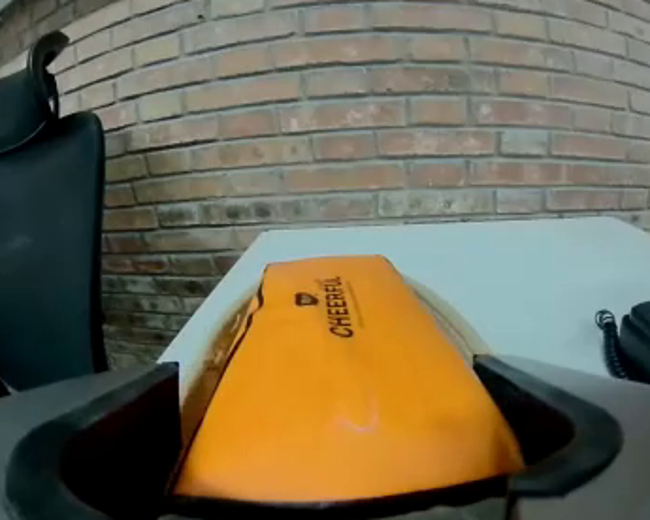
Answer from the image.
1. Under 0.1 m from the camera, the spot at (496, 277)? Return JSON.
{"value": false}
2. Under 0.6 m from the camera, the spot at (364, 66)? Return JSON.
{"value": true}
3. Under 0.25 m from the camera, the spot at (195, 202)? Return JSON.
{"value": false}
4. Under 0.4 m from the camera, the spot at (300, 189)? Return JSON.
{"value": false}
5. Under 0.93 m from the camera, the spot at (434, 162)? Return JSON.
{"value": true}
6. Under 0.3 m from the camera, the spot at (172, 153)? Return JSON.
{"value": false}
